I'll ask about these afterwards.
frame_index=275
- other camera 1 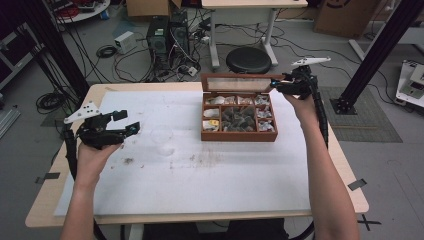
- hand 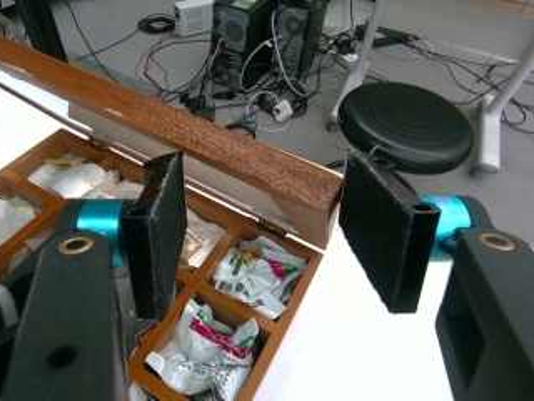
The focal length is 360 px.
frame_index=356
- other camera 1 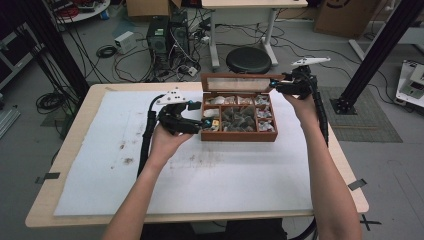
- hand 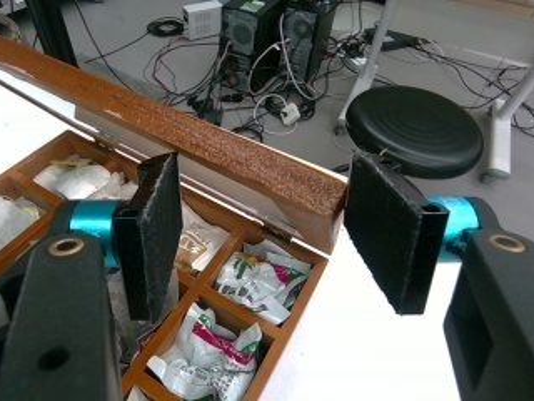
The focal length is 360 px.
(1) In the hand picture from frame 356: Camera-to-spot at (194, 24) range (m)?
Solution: 1.885m
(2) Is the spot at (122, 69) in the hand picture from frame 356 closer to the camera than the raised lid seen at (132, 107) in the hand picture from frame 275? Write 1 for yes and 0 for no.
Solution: 0
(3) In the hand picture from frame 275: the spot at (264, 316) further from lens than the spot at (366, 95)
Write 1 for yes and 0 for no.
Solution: 0
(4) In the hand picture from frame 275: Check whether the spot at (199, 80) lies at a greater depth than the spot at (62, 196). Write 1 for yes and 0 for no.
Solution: 1
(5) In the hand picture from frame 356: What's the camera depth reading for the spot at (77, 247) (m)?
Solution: 0.068m
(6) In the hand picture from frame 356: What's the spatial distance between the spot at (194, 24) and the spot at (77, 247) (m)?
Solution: 2.076m
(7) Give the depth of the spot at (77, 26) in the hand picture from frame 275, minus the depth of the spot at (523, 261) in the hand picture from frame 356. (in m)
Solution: 1.824m
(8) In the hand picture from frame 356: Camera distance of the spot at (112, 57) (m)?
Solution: 1.770m
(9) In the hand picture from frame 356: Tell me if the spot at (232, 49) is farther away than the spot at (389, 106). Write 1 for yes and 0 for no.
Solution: 1
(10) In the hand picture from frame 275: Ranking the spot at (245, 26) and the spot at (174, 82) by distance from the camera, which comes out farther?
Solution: the spot at (174, 82)
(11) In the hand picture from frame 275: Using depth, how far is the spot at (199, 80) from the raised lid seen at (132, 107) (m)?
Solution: 1.627m
